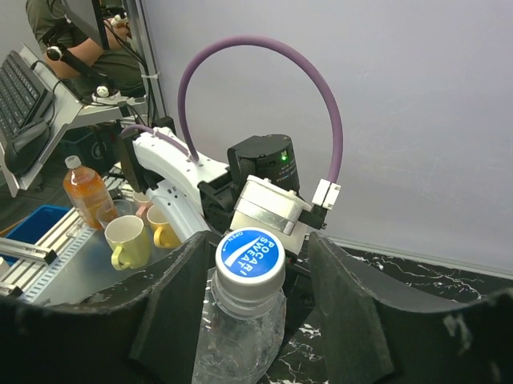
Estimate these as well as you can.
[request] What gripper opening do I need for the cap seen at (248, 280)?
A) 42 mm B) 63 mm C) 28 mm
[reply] C)
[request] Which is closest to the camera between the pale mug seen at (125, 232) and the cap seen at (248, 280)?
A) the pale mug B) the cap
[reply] B)
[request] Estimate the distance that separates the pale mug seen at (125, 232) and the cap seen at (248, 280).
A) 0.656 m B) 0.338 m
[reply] A)
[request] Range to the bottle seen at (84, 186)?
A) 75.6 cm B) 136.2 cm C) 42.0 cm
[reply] A)
